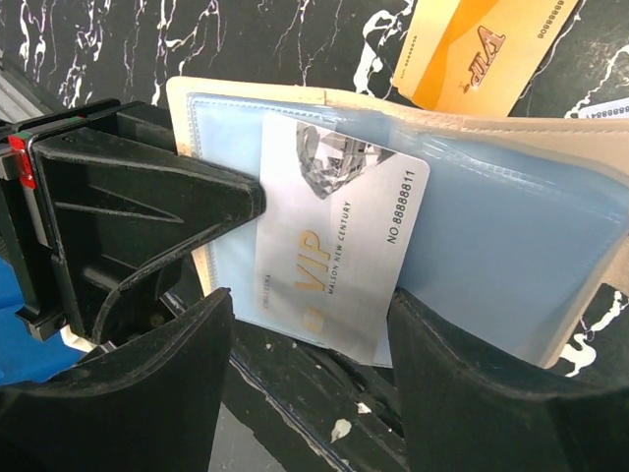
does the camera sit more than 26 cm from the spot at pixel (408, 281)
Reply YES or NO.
NO
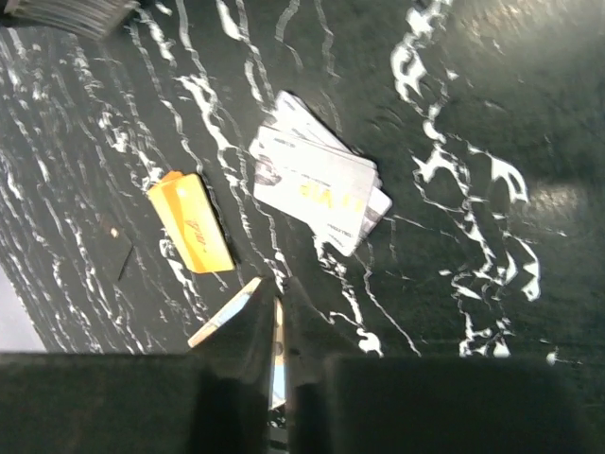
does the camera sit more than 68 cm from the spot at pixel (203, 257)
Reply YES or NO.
NO
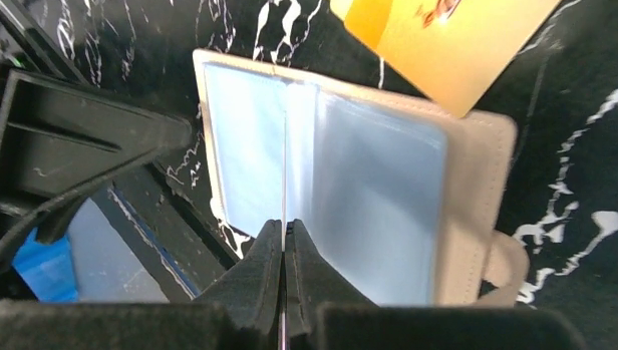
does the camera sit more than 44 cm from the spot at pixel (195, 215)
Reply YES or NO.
NO
